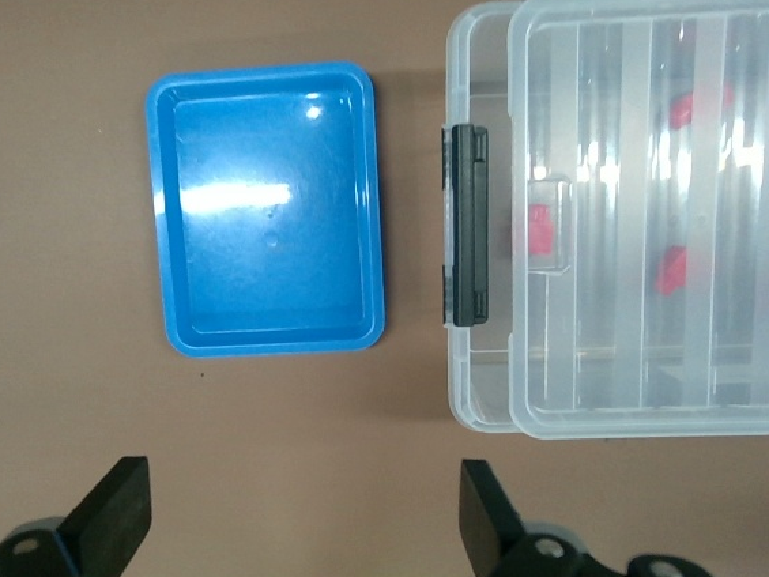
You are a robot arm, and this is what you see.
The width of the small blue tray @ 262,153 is 26 centimetres.
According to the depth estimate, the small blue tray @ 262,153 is 63 centimetres from the camera.
